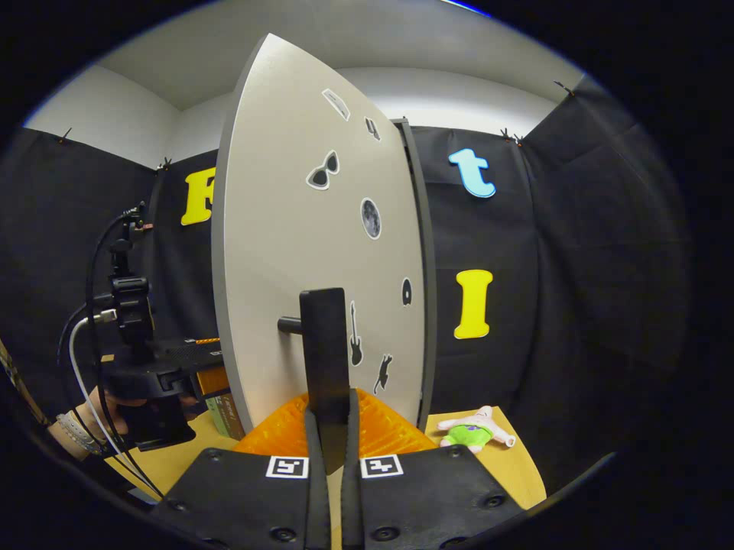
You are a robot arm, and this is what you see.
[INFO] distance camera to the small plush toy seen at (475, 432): 13.0 cm.
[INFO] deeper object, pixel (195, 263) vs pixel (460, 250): Pixel (195, 263).
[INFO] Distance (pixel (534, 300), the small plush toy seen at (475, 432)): 17.1 cm.
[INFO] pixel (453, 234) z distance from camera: 22.6 cm.
